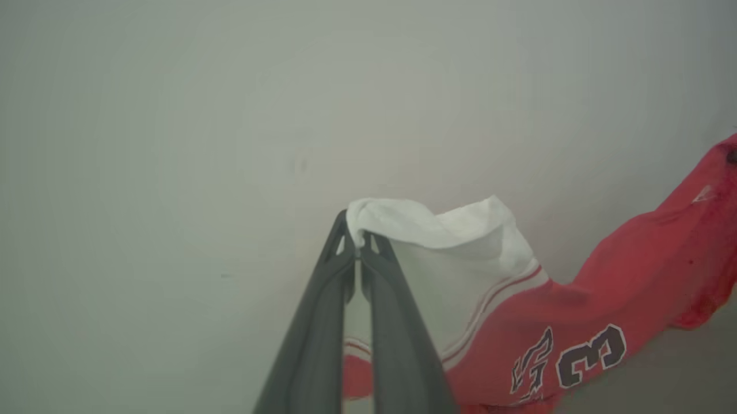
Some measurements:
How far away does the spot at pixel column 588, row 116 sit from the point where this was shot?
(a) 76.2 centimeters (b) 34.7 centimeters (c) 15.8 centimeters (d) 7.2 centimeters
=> b
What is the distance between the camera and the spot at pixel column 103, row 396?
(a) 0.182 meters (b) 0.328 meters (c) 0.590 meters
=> b
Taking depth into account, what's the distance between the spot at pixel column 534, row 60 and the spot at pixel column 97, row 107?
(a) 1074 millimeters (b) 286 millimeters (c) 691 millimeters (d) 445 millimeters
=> d
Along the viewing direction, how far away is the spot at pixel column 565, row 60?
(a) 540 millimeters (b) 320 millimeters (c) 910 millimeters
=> b
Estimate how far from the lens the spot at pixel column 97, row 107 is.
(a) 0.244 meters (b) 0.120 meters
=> a
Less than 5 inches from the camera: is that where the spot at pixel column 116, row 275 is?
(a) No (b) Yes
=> a
